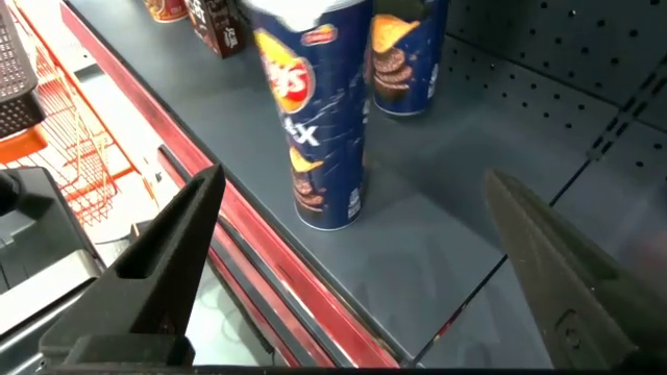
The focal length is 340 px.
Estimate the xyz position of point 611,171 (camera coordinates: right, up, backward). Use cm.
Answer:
(28.6, 1.8, -35.1)

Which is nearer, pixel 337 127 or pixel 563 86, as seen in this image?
pixel 337 127

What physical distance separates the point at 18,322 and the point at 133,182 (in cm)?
95.9

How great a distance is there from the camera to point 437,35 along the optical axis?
0.331m

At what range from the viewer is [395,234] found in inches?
12.34

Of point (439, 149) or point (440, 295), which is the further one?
point (439, 149)

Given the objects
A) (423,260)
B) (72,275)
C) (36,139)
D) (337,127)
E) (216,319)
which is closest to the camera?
(337,127)

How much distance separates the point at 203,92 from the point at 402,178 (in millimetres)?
293

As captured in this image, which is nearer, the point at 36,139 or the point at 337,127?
the point at 337,127

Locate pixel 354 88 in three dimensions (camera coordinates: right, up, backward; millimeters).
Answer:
(13, 61, -207)

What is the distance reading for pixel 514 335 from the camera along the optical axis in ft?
0.845

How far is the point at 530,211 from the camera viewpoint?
0.319ft

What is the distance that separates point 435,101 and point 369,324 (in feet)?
0.928

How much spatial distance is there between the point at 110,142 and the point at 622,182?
1.237 meters

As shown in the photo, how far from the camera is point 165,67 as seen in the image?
0.498 meters

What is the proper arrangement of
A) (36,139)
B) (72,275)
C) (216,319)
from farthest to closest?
1. (216,319)
2. (36,139)
3. (72,275)

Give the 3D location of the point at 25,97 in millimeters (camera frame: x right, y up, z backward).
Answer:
(-528, 157, -579)

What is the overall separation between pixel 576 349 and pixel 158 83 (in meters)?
0.531

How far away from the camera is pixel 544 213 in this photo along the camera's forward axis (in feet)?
0.312

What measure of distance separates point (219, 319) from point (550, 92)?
3.773ft

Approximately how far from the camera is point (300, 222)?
327 mm

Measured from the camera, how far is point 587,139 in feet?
1.192

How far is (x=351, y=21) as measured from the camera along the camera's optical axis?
171 millimetres
